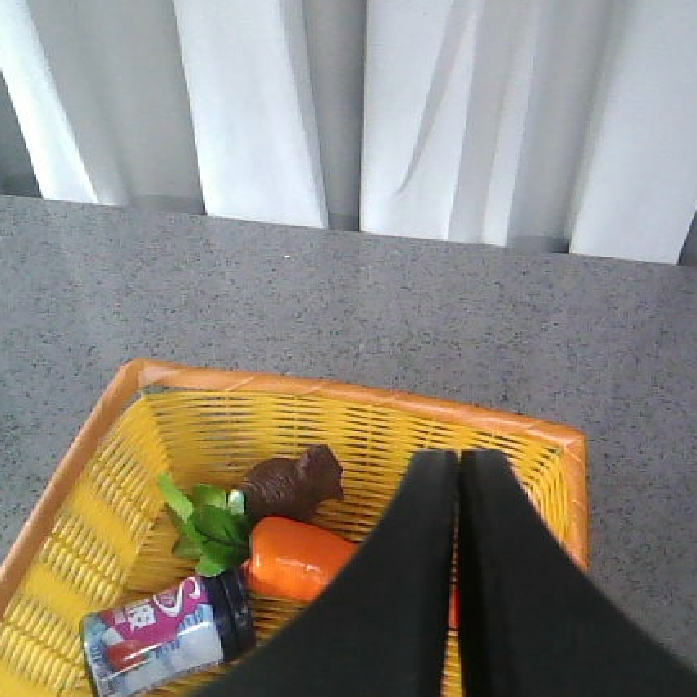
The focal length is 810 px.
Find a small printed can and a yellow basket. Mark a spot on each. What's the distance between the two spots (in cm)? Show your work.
Small printed can: pixel (191, 627), depth: about 41.0 cm
Yellow basket: pixel (92, 548), depth: about 44.2 cm
Difference in the image plane: about 7.1 cm
Depth difference = 44.2 - 41.0 = 3.2 cm
Straight-line distance = sqrt(difference in the image plane^2 + depth difference^2) = sqrt(7.1^2 + 3.2^2) = 7.8 cm
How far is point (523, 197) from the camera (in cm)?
68.3
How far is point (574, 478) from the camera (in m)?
0.482
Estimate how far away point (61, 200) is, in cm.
68.5
